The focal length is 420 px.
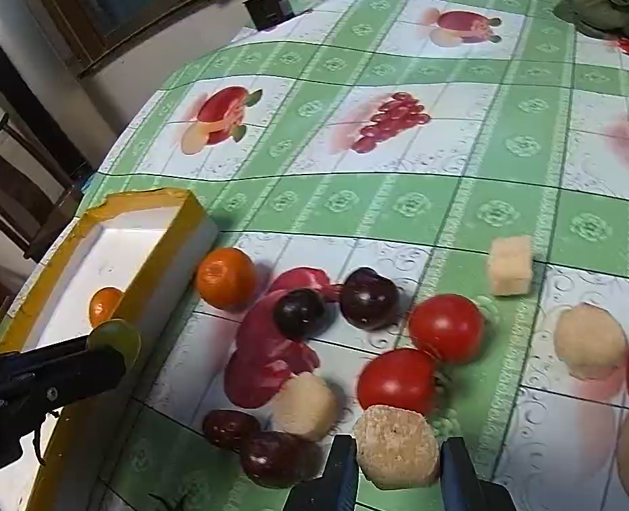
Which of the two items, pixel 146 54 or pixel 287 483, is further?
pixel 146 54

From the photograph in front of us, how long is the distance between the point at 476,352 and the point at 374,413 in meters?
0.068

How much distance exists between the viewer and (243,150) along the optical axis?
0.383 m

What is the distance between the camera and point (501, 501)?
0.074 meters

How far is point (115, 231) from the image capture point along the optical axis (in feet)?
1.269

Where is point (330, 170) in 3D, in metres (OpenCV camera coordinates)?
(0.010, -0.063, 0.303)

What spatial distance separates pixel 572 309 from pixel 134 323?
24.1cm

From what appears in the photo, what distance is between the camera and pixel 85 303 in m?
0.335

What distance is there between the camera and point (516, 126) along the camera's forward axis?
26.2cm

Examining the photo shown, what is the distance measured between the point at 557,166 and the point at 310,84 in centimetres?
26.3

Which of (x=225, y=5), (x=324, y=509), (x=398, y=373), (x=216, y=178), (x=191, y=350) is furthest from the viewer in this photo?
(x=225, y=5)

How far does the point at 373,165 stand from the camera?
28.6cm

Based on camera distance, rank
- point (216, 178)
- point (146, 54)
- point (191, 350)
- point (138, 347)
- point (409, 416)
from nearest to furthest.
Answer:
1. point (409, 416)
2. point (138, 347)
3. point (191, 350)
4. point (216, 178)
5. point (146, 54)

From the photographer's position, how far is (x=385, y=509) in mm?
141

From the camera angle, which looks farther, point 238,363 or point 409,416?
point 238,363

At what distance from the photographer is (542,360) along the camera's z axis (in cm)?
15.4

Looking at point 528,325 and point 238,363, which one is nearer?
point 528,325

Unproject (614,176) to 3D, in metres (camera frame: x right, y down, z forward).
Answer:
(0.176, -0.058, 0.202)

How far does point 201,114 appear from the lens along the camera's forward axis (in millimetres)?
423

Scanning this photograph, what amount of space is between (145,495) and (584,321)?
0.782 ft

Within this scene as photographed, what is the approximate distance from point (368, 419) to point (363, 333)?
0.294ft

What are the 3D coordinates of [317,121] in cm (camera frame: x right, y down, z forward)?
(-0.1, -12.3, 36.8)

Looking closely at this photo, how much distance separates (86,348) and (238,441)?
8.6 cm
